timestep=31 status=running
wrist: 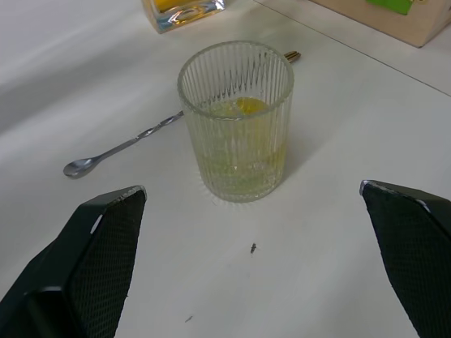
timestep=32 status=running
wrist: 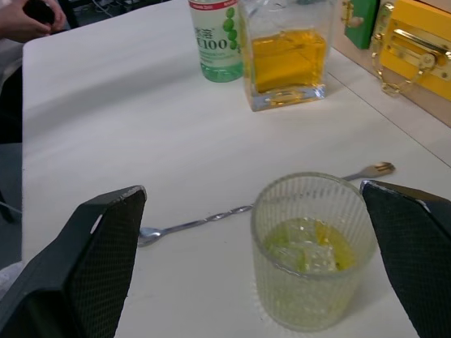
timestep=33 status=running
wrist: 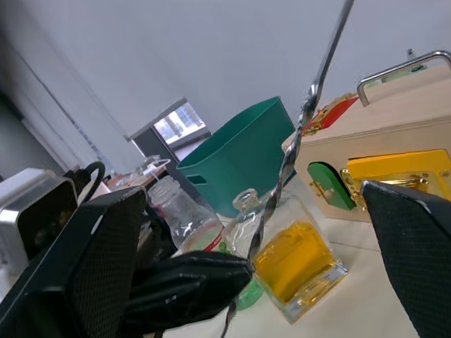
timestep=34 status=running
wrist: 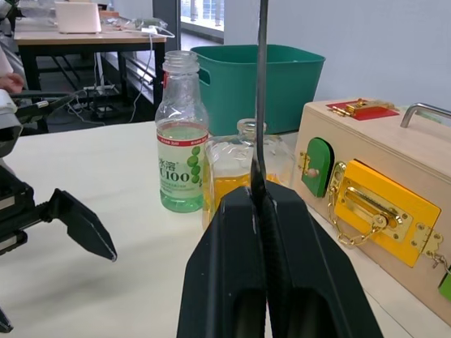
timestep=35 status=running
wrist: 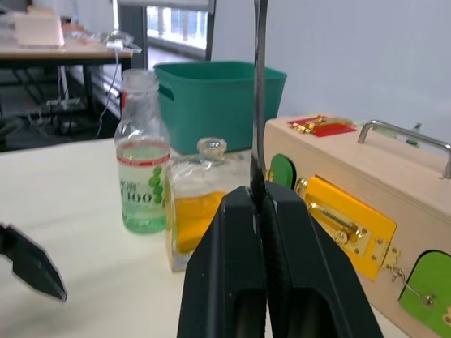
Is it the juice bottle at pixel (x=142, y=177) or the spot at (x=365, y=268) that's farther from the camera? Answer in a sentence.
Comparing the spot at (x=365, y=268) and the juice bottle at pixel (x=142, y=177), the more distant object is the juice bottle at pixel (x=142, y=177).
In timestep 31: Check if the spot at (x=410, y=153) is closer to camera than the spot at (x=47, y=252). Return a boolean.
false
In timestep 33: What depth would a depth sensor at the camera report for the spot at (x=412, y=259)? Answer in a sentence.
Looking through the camera, the spot at (x=412, y=259) is about 7.7 cm away.
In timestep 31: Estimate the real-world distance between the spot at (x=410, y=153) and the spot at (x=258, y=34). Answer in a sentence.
The segment joining the spot at (x=410, y=153) and the spot at (x=258, y=34) has a length of 20.8 cm.
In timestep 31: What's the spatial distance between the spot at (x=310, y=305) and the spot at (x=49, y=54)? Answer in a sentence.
Measured in 3D, the distance from the spot at (x=310, y=305) to the spot at (x=49, y=54) is 38.3 cm.
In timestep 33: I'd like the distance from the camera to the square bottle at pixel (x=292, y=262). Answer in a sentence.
Measured from the camera, the square bottle at pixel (x=292, y=262) is 34.1 cm away.
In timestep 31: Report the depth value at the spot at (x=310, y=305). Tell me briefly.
The spot at (x=310, y=305) is at a depth of 19.8 cm.
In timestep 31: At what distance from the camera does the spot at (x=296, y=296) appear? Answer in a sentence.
The range from the camera to the spot at (x=296, y=296) is 20.2 cm.
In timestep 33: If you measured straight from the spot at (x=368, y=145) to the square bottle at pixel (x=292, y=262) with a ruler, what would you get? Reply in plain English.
Straight-line distance, the spot at (x=368, y=145) to the square bottle at pixel (x=292, y=262): 14.7 cm.
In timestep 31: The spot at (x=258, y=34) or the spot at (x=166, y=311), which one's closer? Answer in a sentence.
Between the spot at (x=258, y=34) and the spot at (x=166, y=311), the nearer to the camera turns out to be the spot at (x=166, y=311).
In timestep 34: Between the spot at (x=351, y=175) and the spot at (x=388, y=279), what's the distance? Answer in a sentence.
From the spot at (x=351, y=175) to the spot at (x=388, y=279) it is 11.6 cm.
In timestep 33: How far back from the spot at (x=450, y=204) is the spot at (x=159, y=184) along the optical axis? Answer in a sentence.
Behind the spot at (x=450, y=204), at a greater camera distance, sits the spot at (x=159, y=184), by 30.8 cm.
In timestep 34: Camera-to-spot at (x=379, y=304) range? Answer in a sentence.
Looking through the camera, the spot at (x=379, y=304) is about 30.7 cm away.
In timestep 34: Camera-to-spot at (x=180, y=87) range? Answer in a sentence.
From the lens, the spot at (x=180, y=87) is about 35.3 cm away.
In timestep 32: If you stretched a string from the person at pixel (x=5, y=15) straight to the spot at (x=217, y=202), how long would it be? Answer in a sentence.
A string stretched from the person at pixel (x=5, y=15) to the spot at (x=217, y=202) would measure 85.2 cm.
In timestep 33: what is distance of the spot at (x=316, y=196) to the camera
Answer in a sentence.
Seen from the camera, the spot at (x=316, y=196) lies at a depth of 45.7 cm.
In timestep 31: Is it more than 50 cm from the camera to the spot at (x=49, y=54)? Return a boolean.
false
